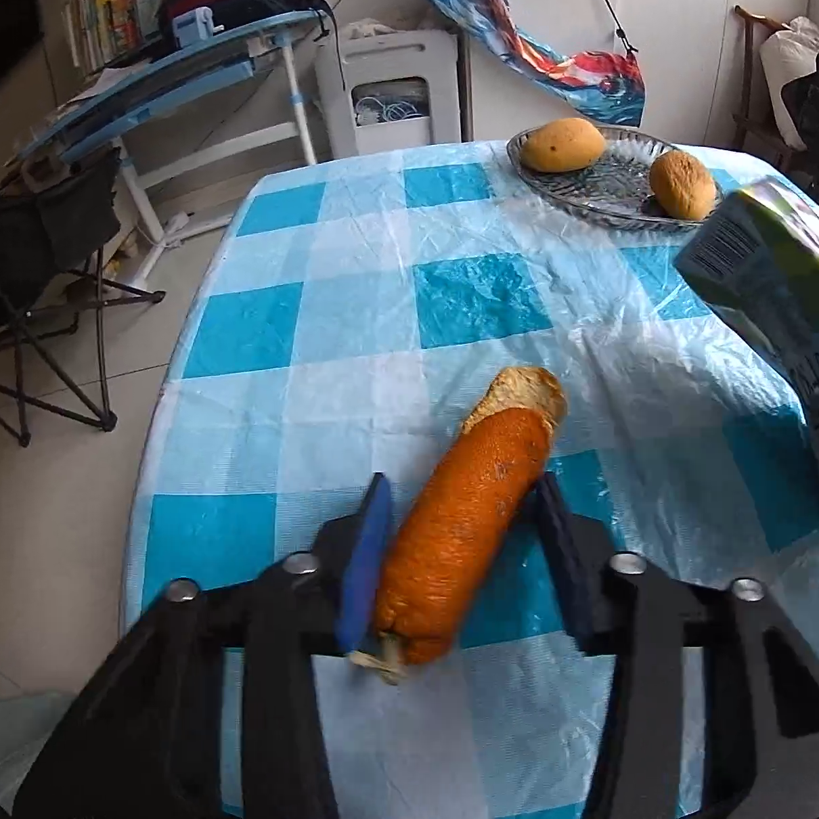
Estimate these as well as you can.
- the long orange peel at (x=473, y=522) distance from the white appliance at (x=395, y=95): 43.3 inches
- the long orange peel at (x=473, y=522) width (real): 1.0 inches
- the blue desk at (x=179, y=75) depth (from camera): 21.8 inches
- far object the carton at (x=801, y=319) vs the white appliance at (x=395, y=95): The white appliance
